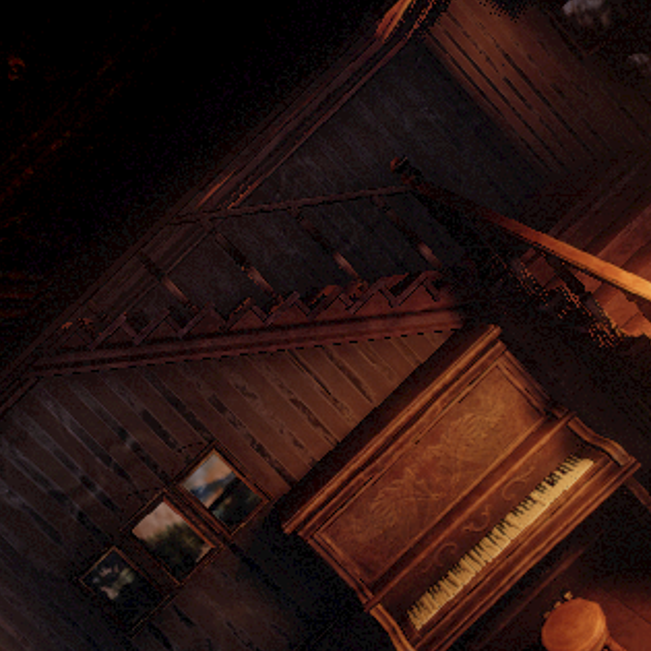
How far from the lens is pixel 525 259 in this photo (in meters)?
5.08

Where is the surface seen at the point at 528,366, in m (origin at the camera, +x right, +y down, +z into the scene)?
(1.51, 0.32, 5.24)

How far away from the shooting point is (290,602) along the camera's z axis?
5.09 m

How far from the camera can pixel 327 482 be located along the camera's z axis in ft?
14.8

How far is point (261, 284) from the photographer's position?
4890 millimetres

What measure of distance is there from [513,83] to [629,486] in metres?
3.27

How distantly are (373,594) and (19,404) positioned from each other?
2.88 metres

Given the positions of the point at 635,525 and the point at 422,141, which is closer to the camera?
the point at 635,525

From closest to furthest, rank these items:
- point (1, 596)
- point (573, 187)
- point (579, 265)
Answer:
point (579, 265) → point (573, 187) → point (1, 596)

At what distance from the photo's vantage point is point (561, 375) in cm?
528

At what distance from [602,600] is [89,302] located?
4130 millimetres

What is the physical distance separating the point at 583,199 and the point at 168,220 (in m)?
3.03

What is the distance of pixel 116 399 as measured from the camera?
480cm

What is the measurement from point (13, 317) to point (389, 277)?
338cm

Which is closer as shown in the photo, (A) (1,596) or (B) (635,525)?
(B) (635,525)

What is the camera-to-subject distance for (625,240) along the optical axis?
481 centimetres

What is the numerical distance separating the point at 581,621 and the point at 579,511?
656mm

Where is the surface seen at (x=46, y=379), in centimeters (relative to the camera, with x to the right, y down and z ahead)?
(-209, 40, 471)

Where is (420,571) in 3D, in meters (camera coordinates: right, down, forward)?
(0.61, 1.65, 4.48)

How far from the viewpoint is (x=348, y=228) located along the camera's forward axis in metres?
6.34

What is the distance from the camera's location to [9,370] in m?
4.39

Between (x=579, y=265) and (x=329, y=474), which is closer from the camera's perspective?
(x=579, y=265)

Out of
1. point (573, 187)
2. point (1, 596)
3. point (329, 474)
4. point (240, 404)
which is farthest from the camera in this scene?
point (1, 596)
